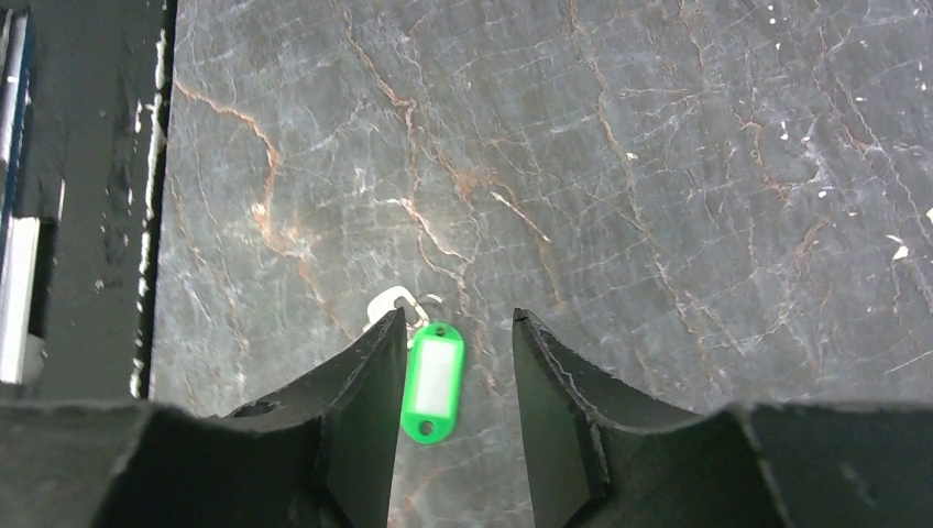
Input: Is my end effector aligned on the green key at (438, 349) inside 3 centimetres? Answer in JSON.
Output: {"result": false}
